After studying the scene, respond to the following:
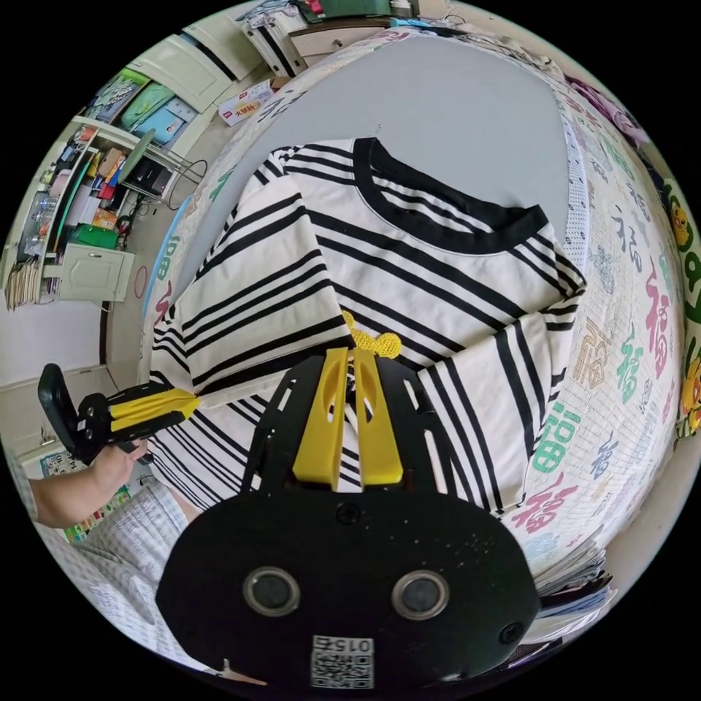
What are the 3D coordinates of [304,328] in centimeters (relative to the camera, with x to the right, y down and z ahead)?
(-4.2, -2.4, 18.9)

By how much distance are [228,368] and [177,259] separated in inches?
8.05

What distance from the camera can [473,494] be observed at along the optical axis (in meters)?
0.182

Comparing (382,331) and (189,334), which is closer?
(382,331)

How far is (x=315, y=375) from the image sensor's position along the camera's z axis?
9.7cm

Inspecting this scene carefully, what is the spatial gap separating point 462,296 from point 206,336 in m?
0.276

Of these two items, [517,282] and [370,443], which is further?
[517,282]

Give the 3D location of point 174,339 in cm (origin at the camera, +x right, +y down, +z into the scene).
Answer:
(-24.6, -2.2, 22.8)

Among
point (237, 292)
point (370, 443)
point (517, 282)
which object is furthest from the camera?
point (237, 292)

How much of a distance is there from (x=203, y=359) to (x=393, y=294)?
0.757ft

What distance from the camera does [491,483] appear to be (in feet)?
0.583

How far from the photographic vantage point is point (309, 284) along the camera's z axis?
0.182m

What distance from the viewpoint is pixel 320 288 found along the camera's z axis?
7.12 inches

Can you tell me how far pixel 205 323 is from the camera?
0.211 m

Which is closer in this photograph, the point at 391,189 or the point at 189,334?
the point at 391,189

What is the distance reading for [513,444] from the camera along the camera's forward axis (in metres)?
0.169

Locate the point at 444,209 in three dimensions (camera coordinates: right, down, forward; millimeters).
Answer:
(86, -132, 149)

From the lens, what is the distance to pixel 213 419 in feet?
0.746

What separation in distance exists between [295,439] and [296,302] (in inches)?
5.76

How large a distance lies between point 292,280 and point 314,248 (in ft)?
0.121

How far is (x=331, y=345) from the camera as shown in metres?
0.183

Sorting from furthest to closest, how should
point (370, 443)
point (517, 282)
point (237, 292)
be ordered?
point (237, 292) > point (517, 282) > point (370, 443)

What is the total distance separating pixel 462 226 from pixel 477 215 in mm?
23
